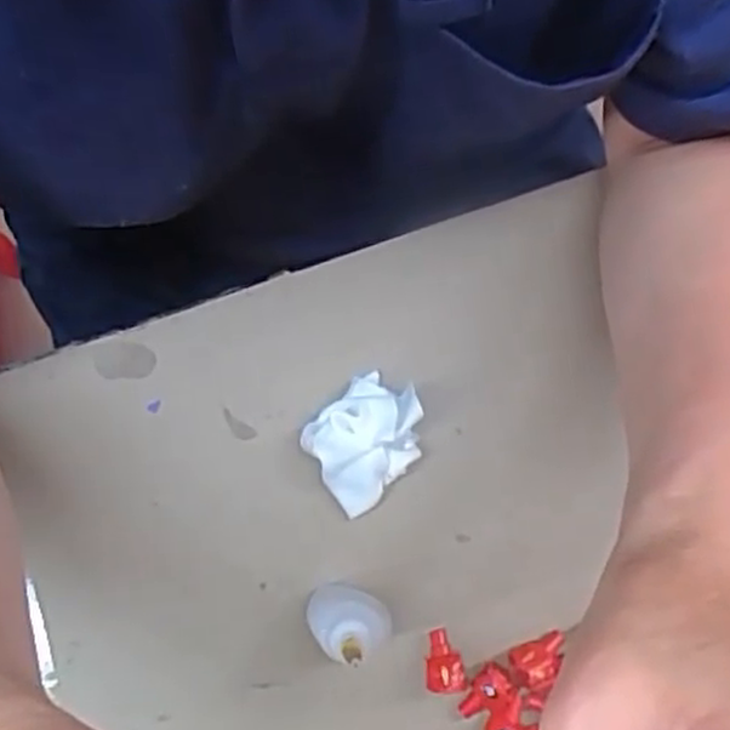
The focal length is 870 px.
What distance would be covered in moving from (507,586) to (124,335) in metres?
0.21

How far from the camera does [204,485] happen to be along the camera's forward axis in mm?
394

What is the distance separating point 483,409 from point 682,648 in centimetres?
21.9

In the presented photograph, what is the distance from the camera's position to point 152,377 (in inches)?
15.91

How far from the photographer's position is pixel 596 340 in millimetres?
403

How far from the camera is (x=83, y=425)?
1.295 ft

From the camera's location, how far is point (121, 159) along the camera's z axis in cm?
30.5

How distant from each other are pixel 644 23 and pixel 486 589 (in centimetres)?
23.8

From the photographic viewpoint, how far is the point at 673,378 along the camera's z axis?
0.861 feet

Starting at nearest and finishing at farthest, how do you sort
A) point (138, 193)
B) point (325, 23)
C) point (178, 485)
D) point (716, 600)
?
point (716, 600)
point (325, 23)
point (138, 193)
point (178, 485)

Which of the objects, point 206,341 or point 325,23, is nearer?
point 325,23

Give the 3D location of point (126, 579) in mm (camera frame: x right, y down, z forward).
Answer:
(-102, 92, 378)

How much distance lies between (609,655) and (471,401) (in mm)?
214

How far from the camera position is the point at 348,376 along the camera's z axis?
1.325 ft

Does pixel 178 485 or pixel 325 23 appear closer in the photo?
pixel 325 23

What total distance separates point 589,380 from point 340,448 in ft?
0.40

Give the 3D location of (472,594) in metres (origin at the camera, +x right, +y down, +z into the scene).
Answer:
(0.047, 0.101, 0.385)

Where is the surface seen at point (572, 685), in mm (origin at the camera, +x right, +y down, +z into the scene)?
(45, 70, 191)

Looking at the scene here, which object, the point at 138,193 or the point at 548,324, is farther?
the point at 548,324

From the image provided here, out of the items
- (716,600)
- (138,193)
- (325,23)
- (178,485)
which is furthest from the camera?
(178,485)

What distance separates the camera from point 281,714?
0.38 meters

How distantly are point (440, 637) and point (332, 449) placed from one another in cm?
9.5

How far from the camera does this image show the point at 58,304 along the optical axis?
53.6cm
